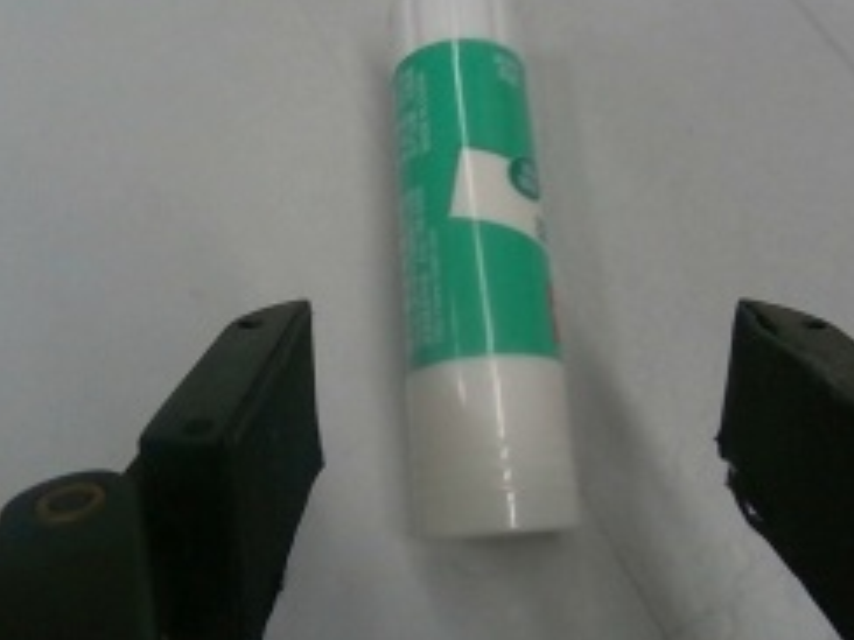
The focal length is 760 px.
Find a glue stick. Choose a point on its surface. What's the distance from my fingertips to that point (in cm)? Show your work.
Where the fingertips would meet: pixel (513, 358), depth ≈ 11.2 cm
Glue stick: pixel (495, 487), depth ≈ 10.8 cm
Forward = object depth − fingertip depth = 10.8 − 11.2 = -0.4 cm
Right of the fingertips ≈ -0.3 cm
Down from the fingertips ≈ 1.8 cm
Distance = √(forward² + right² + down²) = √((-0.4)² + (-0.3)² + 1.8²) = 1.9 cm
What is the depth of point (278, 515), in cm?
8.2
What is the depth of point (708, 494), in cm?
13.2
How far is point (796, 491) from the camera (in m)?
0.083
